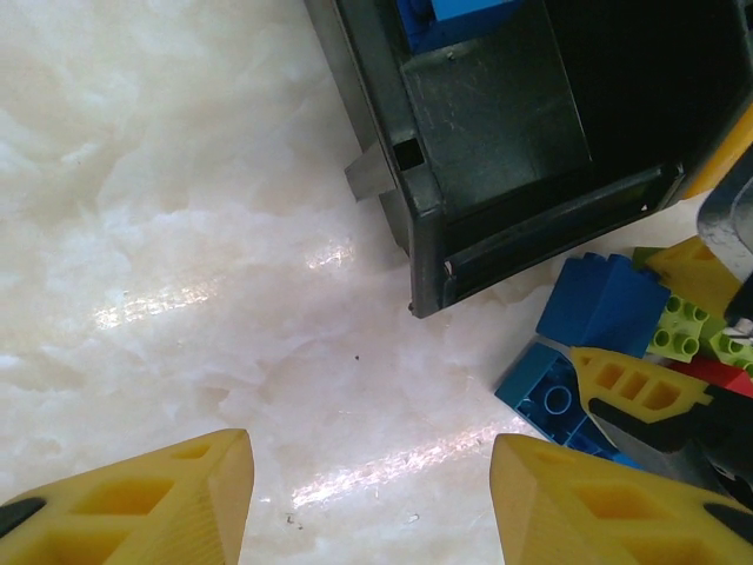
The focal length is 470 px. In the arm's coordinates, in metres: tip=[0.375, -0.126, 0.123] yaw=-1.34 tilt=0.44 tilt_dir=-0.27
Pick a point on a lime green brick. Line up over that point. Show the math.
Lime green brick: pixel (675, 340)
Where the gripper would land: (316, 347)
Error right in the image: about 0.163 m
Error up in the image: about 0.001 m
Image right, in the arm's axes = (cos(yaw), sin(yaw)) = (cos(-1.34), sin(-1.34)) = (0.229, -0.973)
Image up, in the arm's axes = (-sin(yaw), cos(yaw)) = (0.973, 0.229)
Move = error right * image right + error up * image up = 0.163 * (0.229, -0.973) + 0.001 * (0.973, 0.229) = (0.038, -0.158) m
Goal = tip + move = (0.375, -0.126) + (0.038, -0.158) = (0.413, -0.284) m
Distance to move = sqrt(0.038^2 + (-0.158)^2) = 0.163 m
Lined up already (within 0.02 m)? 0.163 >= 0.02, so no
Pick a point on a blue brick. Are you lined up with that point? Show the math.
Blue brick: pixel (605, 305)
Where the gripper would land: (316, 347)
Error right in the image: about 0.115 m
Error up in the image: about 0.019 m
Image right, in the arm's axes = (cos(yaw), sin(yaw)) = (cos(-1.34), sin(-1.34)) = (0.229, -0.973)
Image up, in the arm's axes = (-sin(yaw), cos(yaw)) = (0.973, 0.229)
Move = error right * image right + error up * image up = 0.115 * (0.229, -0.973) + 0.019 * (0.973, 0.229) = (0.045, -0.108) m
Goal = tip + move = (0.375, -0.126) + (0.045, -0.108) = (0.420, -0.234) m
Distance to move = sqrt(0.045^2 + (-0.108)^2) = 0.117 m
Lined up (within 0.02 m)? 0.117 >= 0.02, so no
